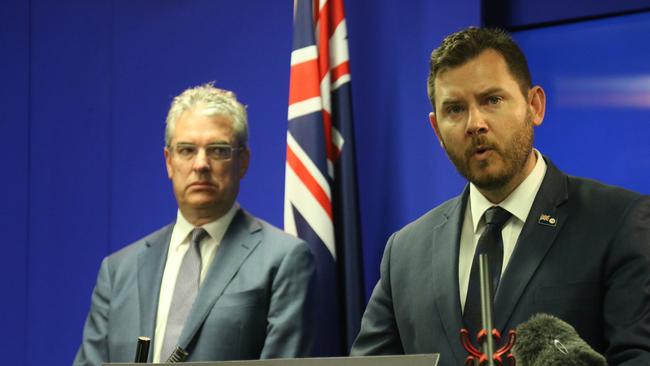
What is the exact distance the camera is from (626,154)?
4.37 m

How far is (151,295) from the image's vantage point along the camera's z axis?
12.5 feet

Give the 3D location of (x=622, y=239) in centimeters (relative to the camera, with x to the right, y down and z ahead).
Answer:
(74, 14, 256)

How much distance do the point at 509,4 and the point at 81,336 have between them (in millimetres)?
2826

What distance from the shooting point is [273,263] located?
379 centimetres

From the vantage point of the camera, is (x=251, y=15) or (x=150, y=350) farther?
(x=251, y=15)

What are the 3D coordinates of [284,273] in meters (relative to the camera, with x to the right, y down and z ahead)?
(-0.15, 0.33, 3.77)

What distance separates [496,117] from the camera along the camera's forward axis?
2.71 metres

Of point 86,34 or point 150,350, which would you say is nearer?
point 150,350

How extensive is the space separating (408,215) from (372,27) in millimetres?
901

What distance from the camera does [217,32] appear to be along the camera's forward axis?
17.5 ft

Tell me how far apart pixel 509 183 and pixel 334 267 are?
1.76 meters

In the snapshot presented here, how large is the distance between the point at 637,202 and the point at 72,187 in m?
3.72

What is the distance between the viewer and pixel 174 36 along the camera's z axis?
215 inches

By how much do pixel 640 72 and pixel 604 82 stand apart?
163mm

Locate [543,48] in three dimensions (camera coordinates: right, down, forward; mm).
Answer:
(978, -602, 4621)

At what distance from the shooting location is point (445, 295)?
2.72 meters

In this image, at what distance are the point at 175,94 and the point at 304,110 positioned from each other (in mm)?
1133

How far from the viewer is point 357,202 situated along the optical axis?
4.52 meters

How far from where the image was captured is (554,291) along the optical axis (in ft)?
8.48

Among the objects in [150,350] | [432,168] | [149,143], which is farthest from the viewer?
[149,143]

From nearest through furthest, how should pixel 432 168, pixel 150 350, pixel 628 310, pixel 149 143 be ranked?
pixel 628 310 < pixel 150 350 < pixel 432 168 < pixel 149 143

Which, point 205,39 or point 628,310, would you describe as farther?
point 205,39
